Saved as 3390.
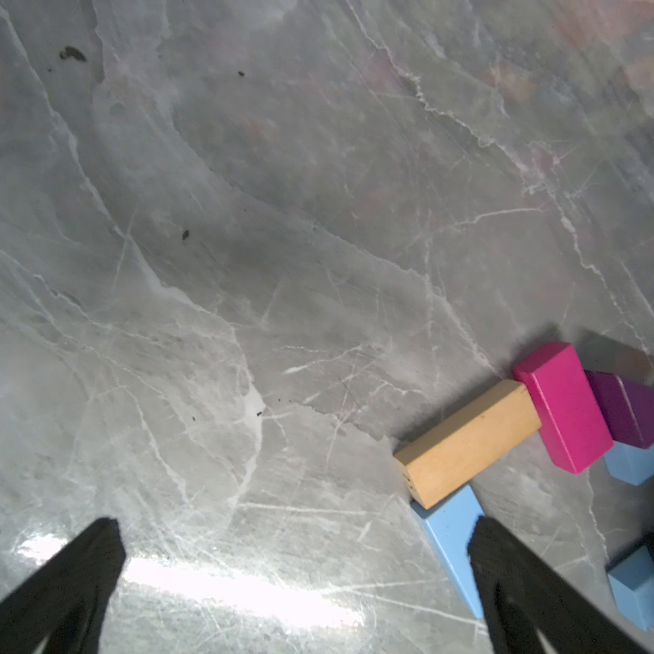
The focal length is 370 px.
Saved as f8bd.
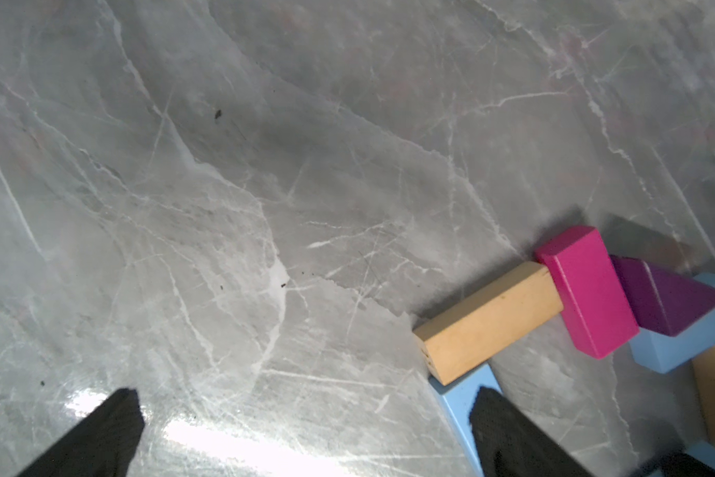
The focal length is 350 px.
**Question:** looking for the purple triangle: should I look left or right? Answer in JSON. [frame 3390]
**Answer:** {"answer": "right"}

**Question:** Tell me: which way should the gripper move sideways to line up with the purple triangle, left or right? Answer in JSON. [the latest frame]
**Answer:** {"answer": "right"}

